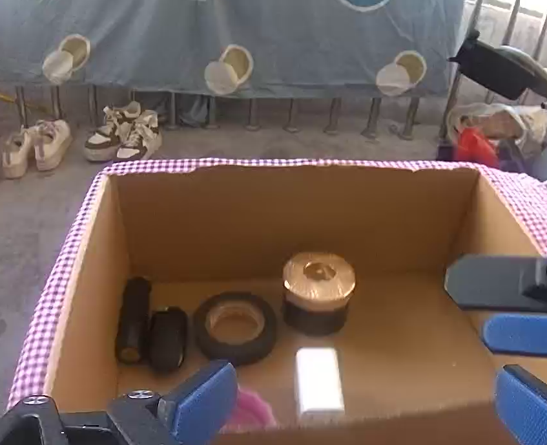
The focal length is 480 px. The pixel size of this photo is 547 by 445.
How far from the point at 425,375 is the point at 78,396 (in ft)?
0.787

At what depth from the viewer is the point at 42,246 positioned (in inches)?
44.50

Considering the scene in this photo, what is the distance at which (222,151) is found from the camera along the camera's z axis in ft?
5.015

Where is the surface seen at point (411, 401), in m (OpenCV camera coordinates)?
(0.094, 0.126, 0.313)

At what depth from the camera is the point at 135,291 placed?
0.366 meters

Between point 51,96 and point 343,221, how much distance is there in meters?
1.477

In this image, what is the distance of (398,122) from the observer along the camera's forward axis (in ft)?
5.601

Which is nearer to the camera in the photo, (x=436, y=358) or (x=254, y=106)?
(x=436, y=358)

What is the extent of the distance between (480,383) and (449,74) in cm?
143.3

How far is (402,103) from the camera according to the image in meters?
1.656

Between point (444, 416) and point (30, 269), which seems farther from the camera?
point (30, 269)

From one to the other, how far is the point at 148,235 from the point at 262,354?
4.99 inches

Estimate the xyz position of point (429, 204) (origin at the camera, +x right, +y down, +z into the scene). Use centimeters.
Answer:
(12.6, -1.6, 38.0)

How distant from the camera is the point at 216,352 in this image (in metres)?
0.332

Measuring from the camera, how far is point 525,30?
1.468 m

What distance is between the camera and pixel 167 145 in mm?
1534

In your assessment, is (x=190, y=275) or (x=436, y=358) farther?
(x=190, y=275)

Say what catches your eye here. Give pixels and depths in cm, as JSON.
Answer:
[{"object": "tape roll", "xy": [236, 327], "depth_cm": 35.7}, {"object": "gold-lidded jar", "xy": [318, 292], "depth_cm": 34.2}, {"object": "small black case", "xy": [168, 340], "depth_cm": 33.8}]
